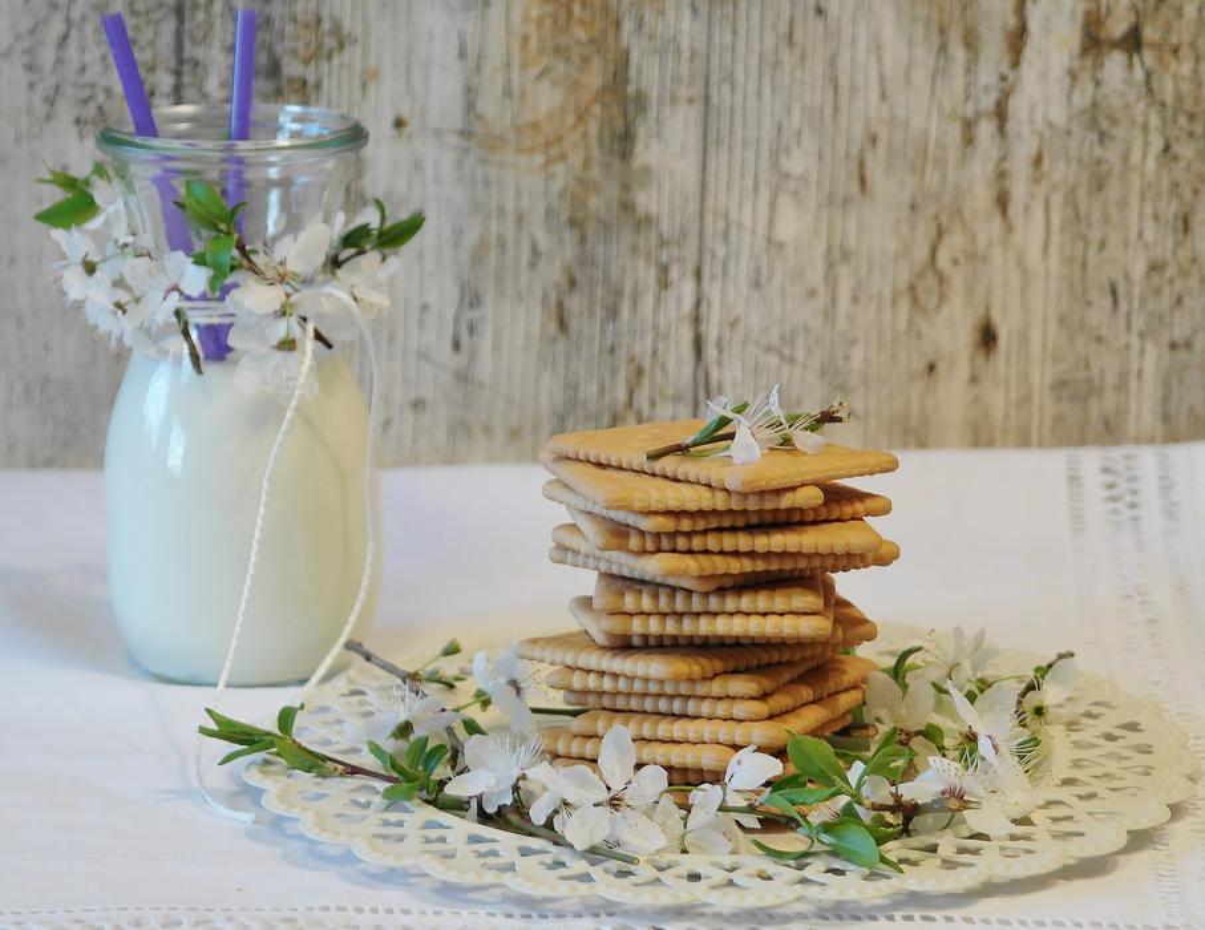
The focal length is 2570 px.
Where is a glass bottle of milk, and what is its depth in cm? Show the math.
Position in the image: (233, 429)
Endpoints: (225, 110), (233, 680)
Size in pixels = sqrt((233 - 225)**2 + (680 - 110)**2) = 570 px
True size ~ 14.7 cm
Depth = focal length * true size / size in pixels = 2570 * 14.7 / 570 = 66.3 cm
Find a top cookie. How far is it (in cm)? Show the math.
Position in the image: (718, 465)
Endpoints: (548, 447), (890, 470)
Size in pixels = sqrt((890 - 548)**2 + (470 - 447)**2) = 343 px
True size ~ 7.7 cm
Depth = focal length * true size / size in pixels = 2570 * 7.7 / 343 = 57.7 cm
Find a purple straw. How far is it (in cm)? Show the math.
Position in the image: (237, 132)
Endpoints: (215, 358), (250, 9)
Size in pixels = sqrt((250 - 215)**2 + (358 - 9)**2) = 351 px
True size ~ 9.0 cm
Depth = focal length * true size / size in pixels = 2570 * 9.0 / 351 = 65.9 cm
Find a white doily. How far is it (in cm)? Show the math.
Position in the image: (464, 852)
Endpoints: (265, 805), (1188, 792)
Size in pixels = sqrt((1188 - 265)**2 + (805 - 792)**2) = 923 px
True size ~ 19.3 cm
Depth = focal length * true size / size in pixels = 2570 * 19.3 / 923 = 53.7 cm
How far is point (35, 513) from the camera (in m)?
0.831
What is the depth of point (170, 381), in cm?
66.1
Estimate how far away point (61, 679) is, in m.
0.681
